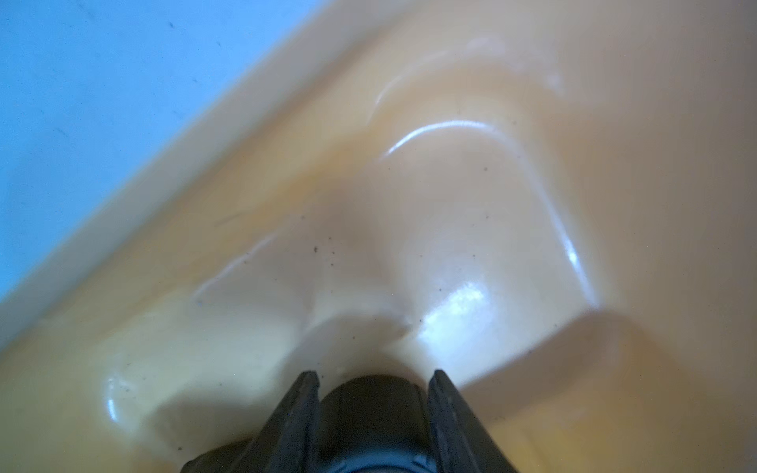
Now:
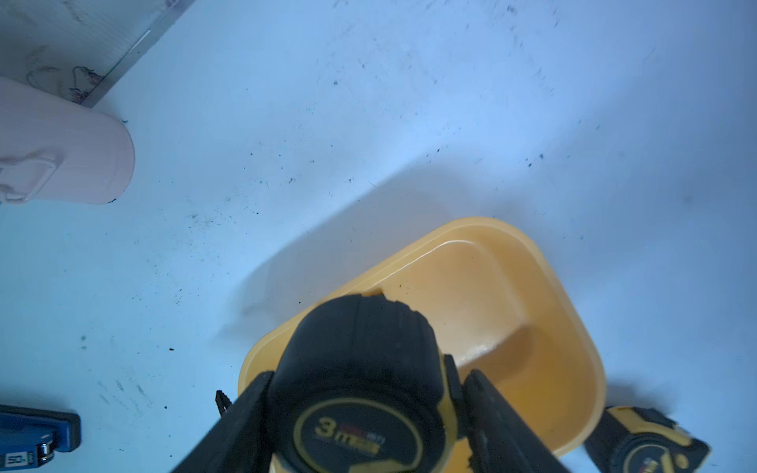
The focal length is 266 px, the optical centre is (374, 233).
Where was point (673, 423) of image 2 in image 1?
out of view
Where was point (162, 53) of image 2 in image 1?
out of view
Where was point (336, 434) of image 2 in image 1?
moved
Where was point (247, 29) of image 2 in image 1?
out of view
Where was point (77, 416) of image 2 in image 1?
out of view
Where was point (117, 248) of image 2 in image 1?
out of view
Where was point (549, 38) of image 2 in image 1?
out of view
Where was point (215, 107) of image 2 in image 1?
out of view
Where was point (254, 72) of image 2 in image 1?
out of view
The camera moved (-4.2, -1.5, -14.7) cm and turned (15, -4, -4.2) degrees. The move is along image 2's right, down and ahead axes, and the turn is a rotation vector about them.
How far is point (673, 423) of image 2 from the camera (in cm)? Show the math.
In image 1: out of view, so can't triangulate
Depth ~ 21.0 cm
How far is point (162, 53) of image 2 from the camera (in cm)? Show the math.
In image 1: out of view, so can't triangulate
Depth ~ 27.5 cm
